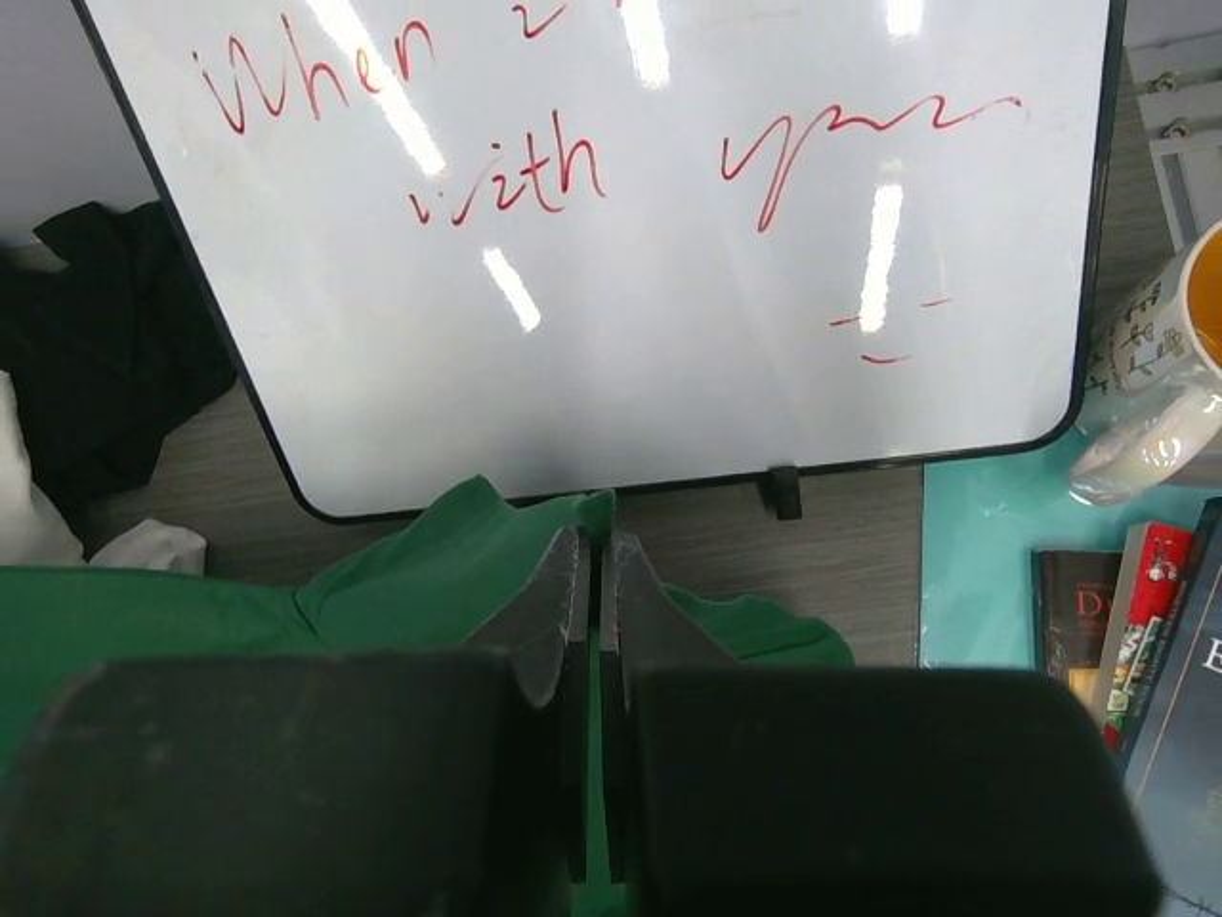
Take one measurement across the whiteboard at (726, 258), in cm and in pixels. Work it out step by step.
Physical size ≈ 41.8 cm
Edge pixels: (197, 258), (1091, 258)
Size in the image = 1091 - 197 = 894 px
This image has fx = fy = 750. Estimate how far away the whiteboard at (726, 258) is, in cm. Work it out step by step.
Depth = focal length × physical size / size in the image = 750 × 41.8 / 894 = 35.1 cm
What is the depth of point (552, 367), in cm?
37.7
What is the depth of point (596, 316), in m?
0.362
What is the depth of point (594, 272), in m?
0.352
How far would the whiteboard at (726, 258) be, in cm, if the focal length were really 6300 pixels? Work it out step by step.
Depth = focal length × physical size / size in the image = 6300 × 41.8 / 894 = 294.6 cm
